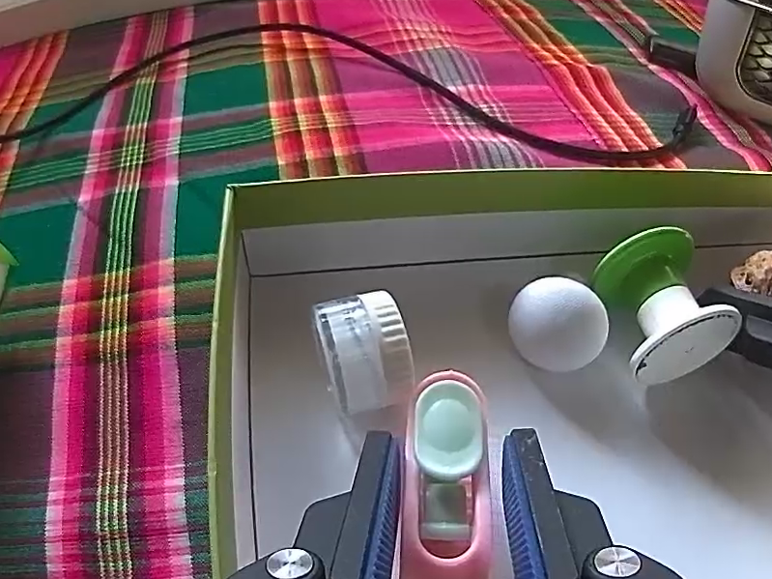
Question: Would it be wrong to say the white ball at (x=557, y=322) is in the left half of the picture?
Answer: Yes

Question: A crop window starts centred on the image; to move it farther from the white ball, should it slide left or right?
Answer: Left

